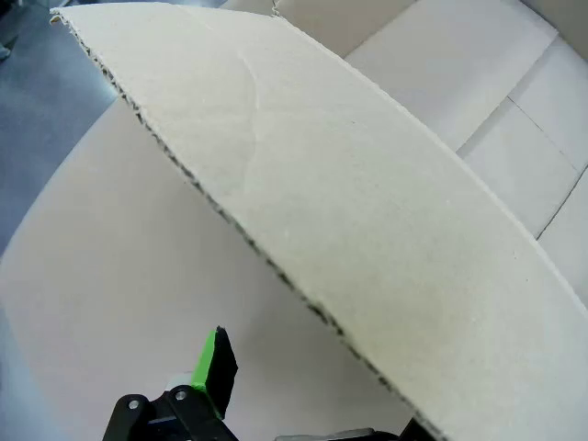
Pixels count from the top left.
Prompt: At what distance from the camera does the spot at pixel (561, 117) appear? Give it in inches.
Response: 8.4 inches

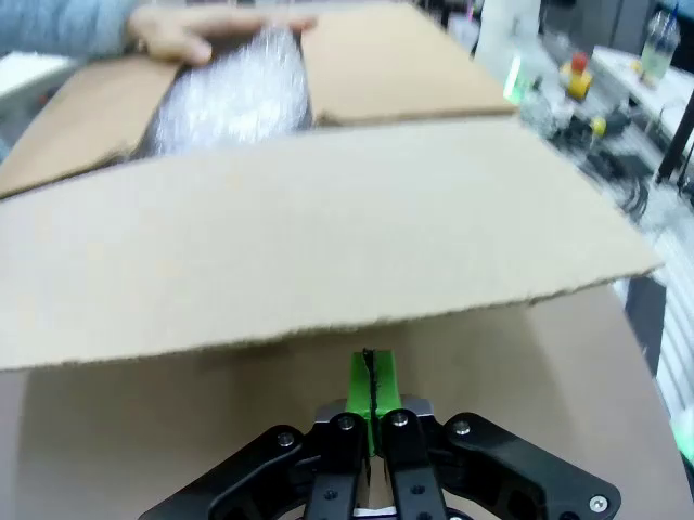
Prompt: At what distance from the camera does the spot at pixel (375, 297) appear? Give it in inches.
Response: 4.1 inches

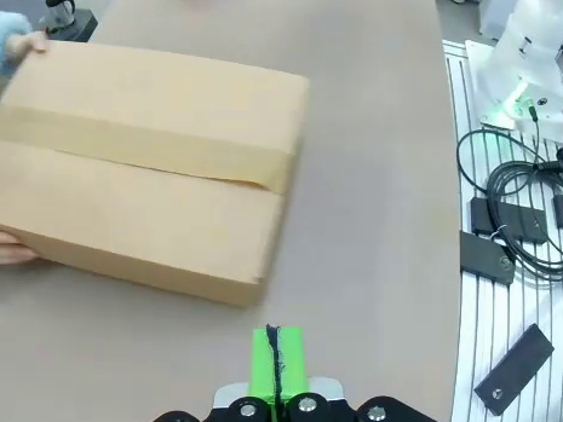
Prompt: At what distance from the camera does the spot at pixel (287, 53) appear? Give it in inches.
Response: 25.5 inches

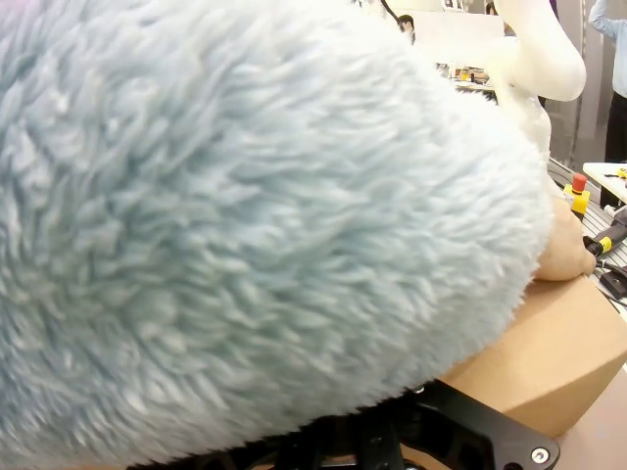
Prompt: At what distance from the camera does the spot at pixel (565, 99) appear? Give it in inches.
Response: 18.6 inches

